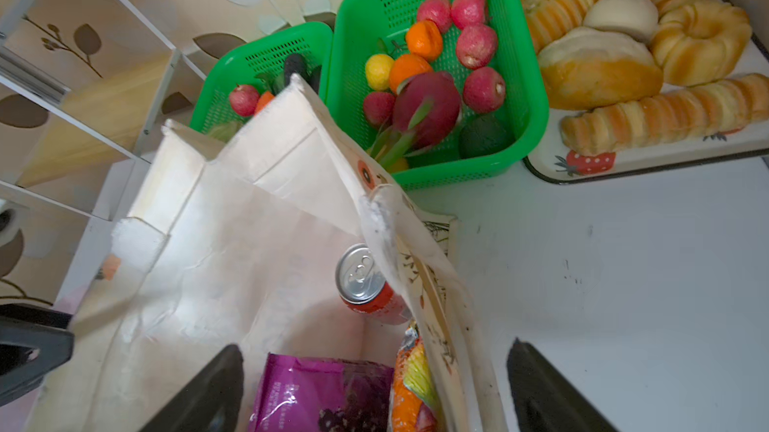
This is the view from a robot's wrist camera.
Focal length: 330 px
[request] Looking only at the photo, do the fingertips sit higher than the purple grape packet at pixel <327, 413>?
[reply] Yes.
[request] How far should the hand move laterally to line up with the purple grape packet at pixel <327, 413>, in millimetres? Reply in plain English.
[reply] Lining my fingers up with the purple grape packet at pixel <327, 413> takes a sideways move of 38 mm to the left.
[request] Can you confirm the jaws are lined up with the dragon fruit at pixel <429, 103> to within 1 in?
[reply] No.
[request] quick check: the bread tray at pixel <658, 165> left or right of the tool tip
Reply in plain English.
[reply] To reach the bread tray at pixel <658, 165>, the hand has to go right.
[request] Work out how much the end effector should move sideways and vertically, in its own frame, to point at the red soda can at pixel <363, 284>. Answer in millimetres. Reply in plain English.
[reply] To line the gripper up with the red soda can at pixel <363, 284> in its own frame, it should move 10 mm to the left and 138 mm down.
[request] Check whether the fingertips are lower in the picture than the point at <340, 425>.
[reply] No.
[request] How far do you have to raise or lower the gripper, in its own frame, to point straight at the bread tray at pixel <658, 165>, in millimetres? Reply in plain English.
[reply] The up/down offset of the bread tray at pixel <658, 165> from the tool axis, in the gripper's frame, is 66 mm down.
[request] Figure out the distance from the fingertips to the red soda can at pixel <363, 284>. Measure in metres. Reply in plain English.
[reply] The distance from the fingertips to the red soda can at pixel <363, 284> is 0.221 m.
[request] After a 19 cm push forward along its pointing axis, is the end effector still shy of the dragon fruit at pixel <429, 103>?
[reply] Yes.
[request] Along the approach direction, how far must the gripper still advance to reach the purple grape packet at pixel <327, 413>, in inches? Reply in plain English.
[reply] The fingertips would come level with the purple grape packet at pixel <327, 413> after a forward move of 3.7 in.
